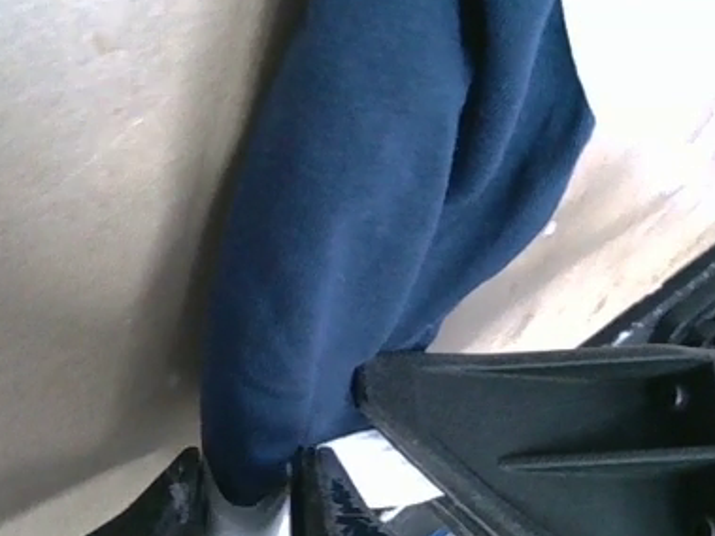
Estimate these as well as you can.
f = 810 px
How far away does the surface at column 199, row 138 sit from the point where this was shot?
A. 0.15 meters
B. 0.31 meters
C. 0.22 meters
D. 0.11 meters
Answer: D.
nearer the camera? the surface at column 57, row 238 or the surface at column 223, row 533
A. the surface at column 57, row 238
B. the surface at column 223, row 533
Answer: A.
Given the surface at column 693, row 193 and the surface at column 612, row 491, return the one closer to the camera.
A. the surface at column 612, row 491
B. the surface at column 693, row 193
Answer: A.
